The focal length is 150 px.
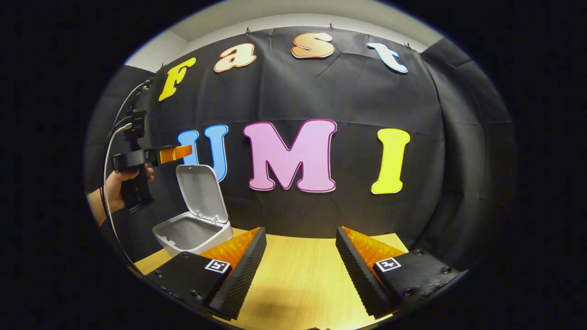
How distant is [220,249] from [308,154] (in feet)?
1.54

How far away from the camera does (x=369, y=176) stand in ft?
1.72

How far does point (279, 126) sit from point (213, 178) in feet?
1.07

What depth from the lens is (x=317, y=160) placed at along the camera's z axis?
0.53 metres

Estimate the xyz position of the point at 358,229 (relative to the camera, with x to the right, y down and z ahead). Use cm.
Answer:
(30.0, 32.6, 60.0)

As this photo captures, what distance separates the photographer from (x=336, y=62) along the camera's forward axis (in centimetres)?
44.6

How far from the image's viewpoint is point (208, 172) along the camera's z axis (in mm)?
304

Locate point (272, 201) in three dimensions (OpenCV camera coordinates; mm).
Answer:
(-101, 157, 612)

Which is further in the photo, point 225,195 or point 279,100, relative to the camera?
point 225,195

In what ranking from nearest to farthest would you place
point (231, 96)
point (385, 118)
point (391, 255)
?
point (391, 255), point (385, 118), point (231, 96)

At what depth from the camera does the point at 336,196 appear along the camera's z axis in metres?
0.56

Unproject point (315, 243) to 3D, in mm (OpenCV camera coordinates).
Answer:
(97, 415, 629)

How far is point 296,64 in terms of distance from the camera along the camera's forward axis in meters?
0.47

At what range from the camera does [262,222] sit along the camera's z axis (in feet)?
2.20

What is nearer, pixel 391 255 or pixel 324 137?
pixel 391 255

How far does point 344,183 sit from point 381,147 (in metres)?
0.22

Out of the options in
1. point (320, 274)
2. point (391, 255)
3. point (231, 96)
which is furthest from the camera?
point (231, 96)

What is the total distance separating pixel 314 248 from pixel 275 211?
10.71 inches

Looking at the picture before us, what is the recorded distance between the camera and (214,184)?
1.020 feet

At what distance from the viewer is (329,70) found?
45.8 centimetres

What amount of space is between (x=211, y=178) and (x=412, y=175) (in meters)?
0.74

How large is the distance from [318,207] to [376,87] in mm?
632

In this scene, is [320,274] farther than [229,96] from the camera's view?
No
